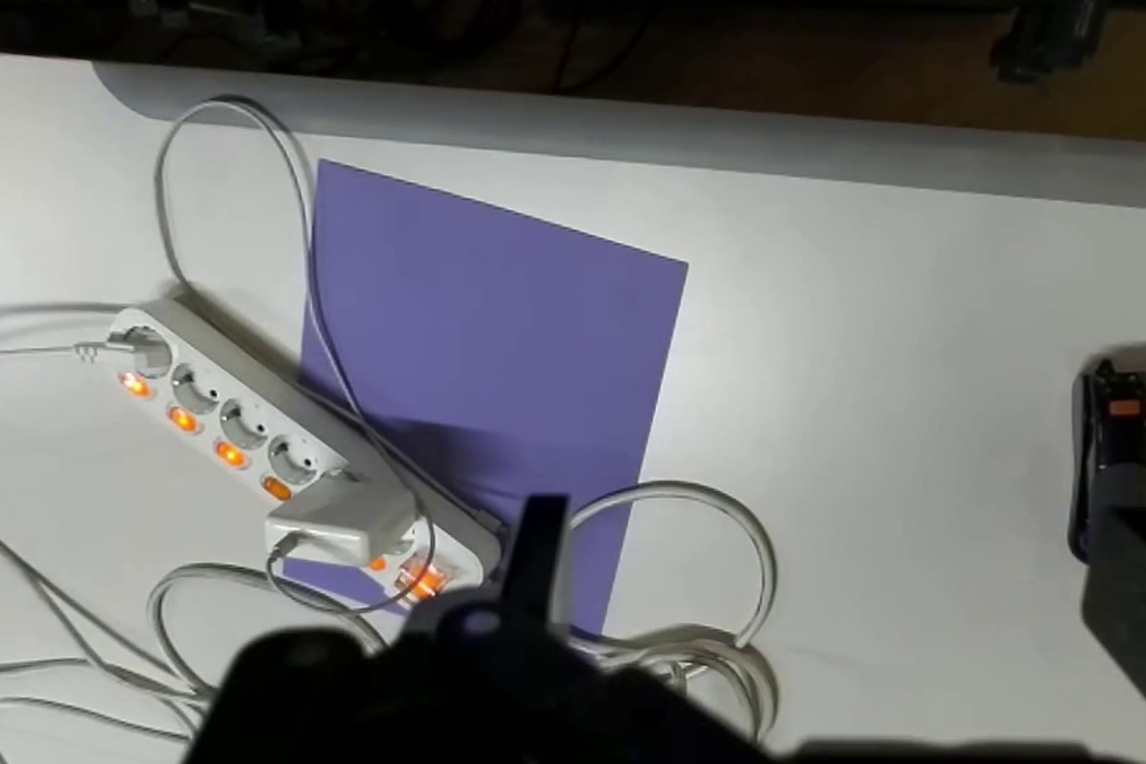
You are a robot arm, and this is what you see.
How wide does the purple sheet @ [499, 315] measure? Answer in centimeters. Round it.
24 cm
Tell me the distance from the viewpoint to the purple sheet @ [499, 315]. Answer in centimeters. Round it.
65 cm
